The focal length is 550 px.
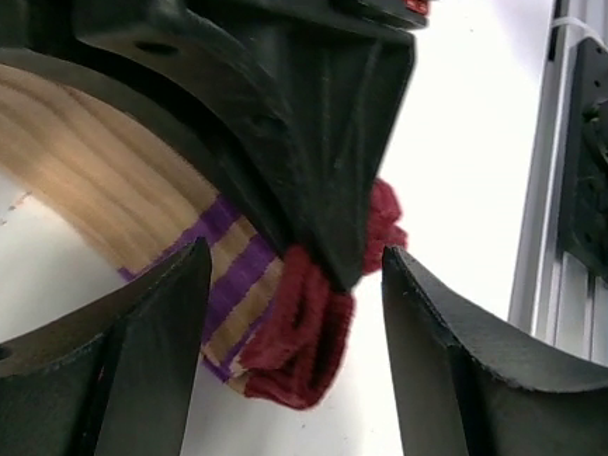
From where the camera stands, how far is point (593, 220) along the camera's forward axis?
12.95 inches

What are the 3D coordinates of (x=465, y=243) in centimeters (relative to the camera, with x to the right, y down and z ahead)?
(8.4, 0.8, 28.5)

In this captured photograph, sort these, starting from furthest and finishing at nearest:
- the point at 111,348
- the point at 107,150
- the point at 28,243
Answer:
the point at 107,150
the point at 28,243
the point at 111,348

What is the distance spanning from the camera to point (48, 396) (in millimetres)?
65

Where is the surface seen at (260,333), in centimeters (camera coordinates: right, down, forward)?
(-1.2, 2.9, 15.4)

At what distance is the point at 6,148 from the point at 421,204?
7.30 inches

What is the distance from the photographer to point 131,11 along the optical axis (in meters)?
0.082

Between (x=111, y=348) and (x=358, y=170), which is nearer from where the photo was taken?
(x=111, y=348)

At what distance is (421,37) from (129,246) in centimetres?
22.1

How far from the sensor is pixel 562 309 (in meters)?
0.304

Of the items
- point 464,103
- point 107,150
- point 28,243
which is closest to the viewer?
point 28,243

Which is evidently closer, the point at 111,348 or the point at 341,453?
the point at 111,348

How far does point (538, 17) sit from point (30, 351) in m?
0.435

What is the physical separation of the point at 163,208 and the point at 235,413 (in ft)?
0.253

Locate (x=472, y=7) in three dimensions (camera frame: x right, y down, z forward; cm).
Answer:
(11.6, -15.1, 36.4)

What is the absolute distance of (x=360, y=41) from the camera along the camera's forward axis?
13.6cm

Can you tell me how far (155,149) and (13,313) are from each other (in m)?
0.074

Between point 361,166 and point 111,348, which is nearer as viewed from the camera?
point 111,348

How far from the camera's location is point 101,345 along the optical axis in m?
0.082

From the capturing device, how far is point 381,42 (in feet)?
0.463

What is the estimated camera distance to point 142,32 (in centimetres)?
8.4

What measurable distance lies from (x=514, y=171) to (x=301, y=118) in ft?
0.777

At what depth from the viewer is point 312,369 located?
16.5cm
